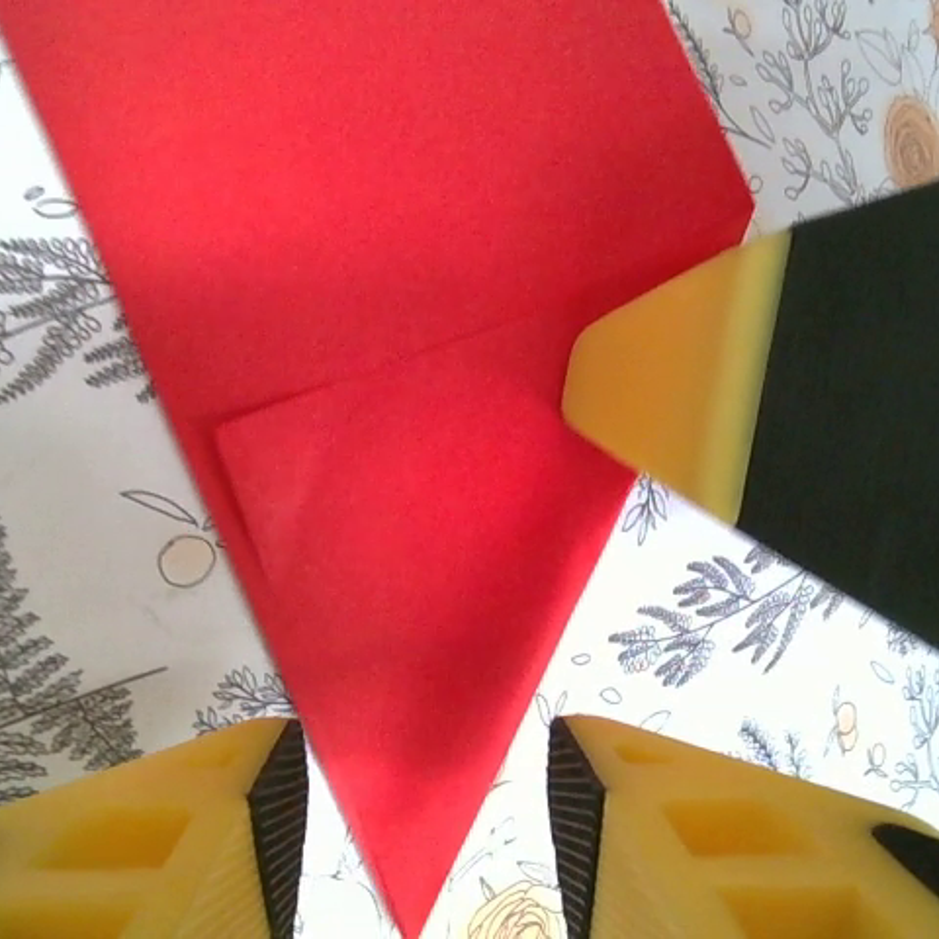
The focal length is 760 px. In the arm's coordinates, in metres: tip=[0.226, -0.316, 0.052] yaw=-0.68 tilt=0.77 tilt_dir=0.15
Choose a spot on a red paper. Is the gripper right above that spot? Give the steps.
Red paper: pixel (364, 214)
Where the gripper would land: (304, 698)
Error right in the image ≈ 0.008 m
Error up in the image ≈ 0.081 m
Image right, in the arm's axes = (cos(yaw), sin(yaw)) = (cos(-0.68), sin(-0.68)) = (0.778, -0.629)
Image up, in the arm's axes = (-sin(yaw), cos(yaw)) = (0.629, 0.778)
Move = error right × image right + error up × image up = 0.008 × (0.778, -0.629) + 0.081 × (0.629, 0.778) = (0.057, 0.058) m
New position = tip + move = (0.226, -0.316) + (0.057, 0.058) = (0.283, -0.258) m
Length of the move = √(0.057² + 0.058²) = 0.081 m
Lined up (within 0.02 m)? 0.081 ≥ 0.02, so no
